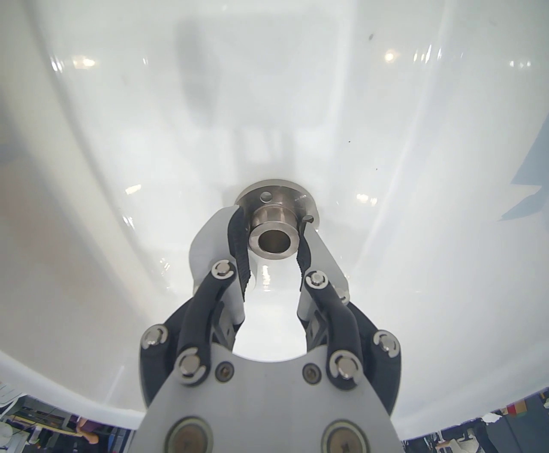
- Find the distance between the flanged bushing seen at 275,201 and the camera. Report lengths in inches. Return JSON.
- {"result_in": 5}
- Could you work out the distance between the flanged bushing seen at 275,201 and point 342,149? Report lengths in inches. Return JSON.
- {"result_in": 2}
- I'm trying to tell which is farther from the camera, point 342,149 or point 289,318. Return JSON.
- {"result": "point 289,318"}
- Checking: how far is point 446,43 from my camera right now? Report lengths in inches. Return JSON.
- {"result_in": 3}
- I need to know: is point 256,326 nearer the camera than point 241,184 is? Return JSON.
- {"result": false}
